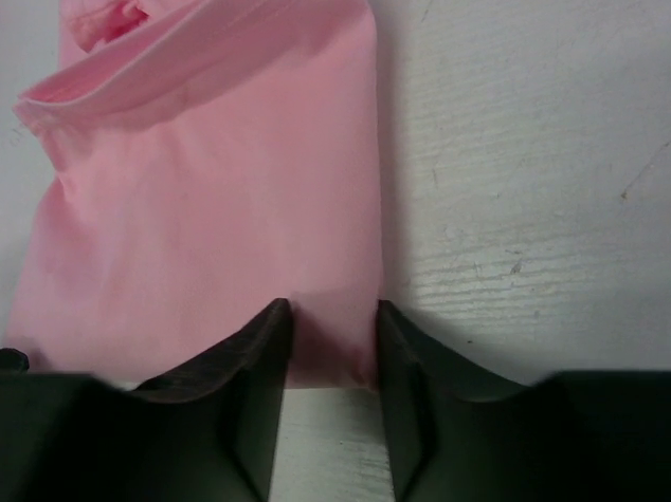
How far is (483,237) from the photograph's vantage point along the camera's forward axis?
138 mm

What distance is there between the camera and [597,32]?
5.07 inches

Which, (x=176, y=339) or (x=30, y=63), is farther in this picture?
(x=30, y=63)

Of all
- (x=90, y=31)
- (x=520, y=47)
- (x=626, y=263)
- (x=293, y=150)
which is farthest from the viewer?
(x=90, y=31)

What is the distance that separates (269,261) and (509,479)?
12.9 centimetres

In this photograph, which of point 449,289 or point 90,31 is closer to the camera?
point 449,289

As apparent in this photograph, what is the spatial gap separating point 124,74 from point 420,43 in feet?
0.429

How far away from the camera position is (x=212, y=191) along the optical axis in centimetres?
18.1

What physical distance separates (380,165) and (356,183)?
1.5 centimetres

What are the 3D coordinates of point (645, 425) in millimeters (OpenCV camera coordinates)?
(23, 13, 31)

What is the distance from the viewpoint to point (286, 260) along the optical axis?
15.8 centimetres

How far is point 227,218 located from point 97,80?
0.101 metres

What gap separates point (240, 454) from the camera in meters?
0.079

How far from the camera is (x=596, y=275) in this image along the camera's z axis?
12.1cm

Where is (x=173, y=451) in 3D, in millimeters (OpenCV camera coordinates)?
(-21, 26, 53)

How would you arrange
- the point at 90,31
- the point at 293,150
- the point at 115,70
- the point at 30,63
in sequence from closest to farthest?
the point at 293,150 → the point at 115,70 → the point at 90,31 → the point at 30,63

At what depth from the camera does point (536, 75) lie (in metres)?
0.136

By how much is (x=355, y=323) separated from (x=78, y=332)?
143mm

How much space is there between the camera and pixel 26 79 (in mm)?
325

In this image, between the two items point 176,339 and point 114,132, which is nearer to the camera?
point 176,339

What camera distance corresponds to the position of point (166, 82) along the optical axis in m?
0.189

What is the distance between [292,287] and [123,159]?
0.123m

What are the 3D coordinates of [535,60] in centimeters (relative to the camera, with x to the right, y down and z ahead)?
(6.6, -6.3, 13.7)
